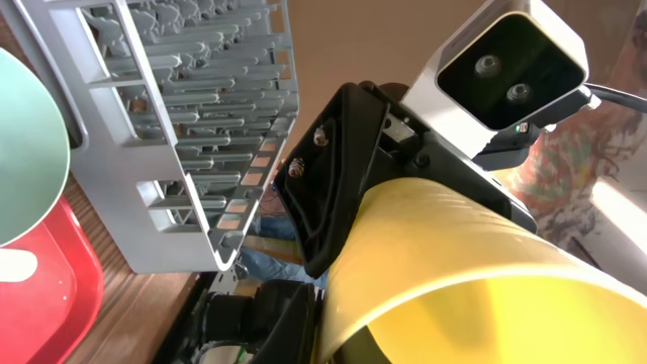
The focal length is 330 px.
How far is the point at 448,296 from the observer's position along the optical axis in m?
0.12

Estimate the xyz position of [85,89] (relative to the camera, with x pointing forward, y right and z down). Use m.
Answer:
(0.240, -0.177, -0.069)

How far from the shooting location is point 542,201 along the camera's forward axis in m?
2.66

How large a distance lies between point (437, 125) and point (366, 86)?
1.95 inches

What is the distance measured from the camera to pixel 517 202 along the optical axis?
0.16 meters

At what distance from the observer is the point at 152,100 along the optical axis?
0.24 m

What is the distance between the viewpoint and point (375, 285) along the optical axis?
0.220 ft

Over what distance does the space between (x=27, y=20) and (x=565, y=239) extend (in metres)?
3.55

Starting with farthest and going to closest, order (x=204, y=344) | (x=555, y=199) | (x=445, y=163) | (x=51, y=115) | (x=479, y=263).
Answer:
(x=555, y=199), (x=204, y=344), (x=51, y=115), (x=445, y=163), (x=479, y=263)

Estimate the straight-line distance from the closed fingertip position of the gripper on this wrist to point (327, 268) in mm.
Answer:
10

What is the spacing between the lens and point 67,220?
0.26m

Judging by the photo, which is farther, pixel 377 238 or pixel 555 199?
pixel 555 199

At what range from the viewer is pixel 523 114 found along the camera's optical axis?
0.463 ft

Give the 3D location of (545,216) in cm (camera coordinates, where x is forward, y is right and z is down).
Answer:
(273.4, 186.3, 28.4)

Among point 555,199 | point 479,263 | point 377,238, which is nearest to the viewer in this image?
point 479,263

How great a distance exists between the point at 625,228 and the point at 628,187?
58.7 cm

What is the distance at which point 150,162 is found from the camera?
274 millimetres

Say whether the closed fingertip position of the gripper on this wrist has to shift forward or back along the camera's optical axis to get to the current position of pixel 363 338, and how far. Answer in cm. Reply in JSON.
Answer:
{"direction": "back", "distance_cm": 3.3}

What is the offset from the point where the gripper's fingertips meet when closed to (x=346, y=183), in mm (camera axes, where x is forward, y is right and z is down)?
(15, 8, -34)

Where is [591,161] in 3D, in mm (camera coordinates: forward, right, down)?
(2426, 2006, -164)

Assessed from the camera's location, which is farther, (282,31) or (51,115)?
(282,31)

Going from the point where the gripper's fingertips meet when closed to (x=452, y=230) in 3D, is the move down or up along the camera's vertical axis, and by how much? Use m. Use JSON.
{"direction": "up", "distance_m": 0.023}

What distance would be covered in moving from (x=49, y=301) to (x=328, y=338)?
11.80 inches

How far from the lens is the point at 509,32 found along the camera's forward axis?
0.392 feet

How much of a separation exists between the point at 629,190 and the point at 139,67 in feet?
10.40

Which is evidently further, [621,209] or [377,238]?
[621,209]

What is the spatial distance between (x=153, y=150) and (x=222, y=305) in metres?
0.26
